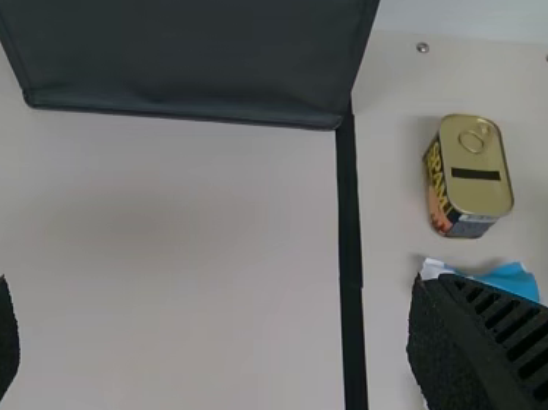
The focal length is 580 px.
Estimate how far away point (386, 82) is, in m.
0.565
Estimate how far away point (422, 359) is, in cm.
10.7
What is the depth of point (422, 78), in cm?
57.1
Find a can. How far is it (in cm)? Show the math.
Position in the image: (469, 196)
Endpoints: (461, 115), (474, 237)
Span in pixels = sqrt((474 - 461)^2 + (237 - 115)^2) = 123 px
True span ≈ 10.6 cm
Depth = focal length * true span / span in pixels = 580 * 10.6 / 123 = 50.0 cm
